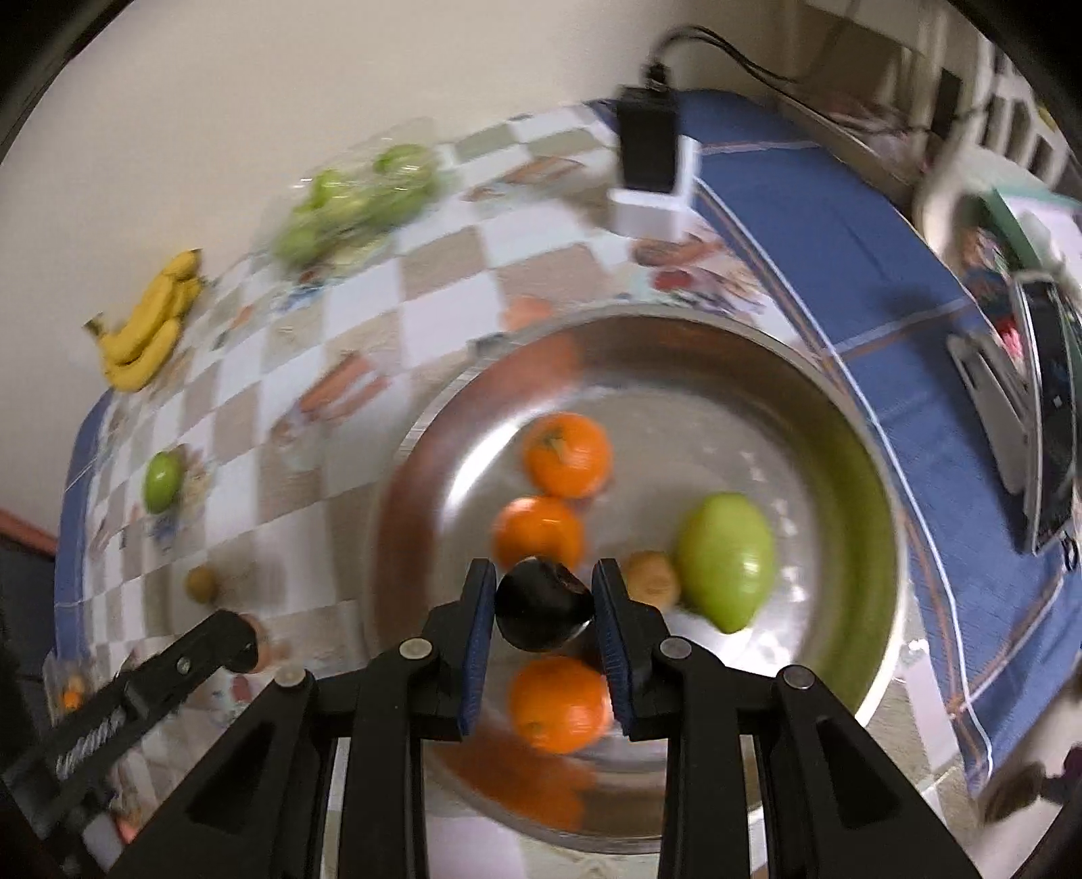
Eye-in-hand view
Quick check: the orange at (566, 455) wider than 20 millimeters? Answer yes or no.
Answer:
Yes.
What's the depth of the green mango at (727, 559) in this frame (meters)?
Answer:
I'd estimate 0.133 meters.
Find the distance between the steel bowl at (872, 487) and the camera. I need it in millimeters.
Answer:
About 132 millimeters from the camera.
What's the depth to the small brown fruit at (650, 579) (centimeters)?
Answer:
Roughly 14.9 centimeters.
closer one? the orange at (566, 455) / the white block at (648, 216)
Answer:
Closer: the orange
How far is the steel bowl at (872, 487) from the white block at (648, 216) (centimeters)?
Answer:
They're about 20.1 centimeters apart.
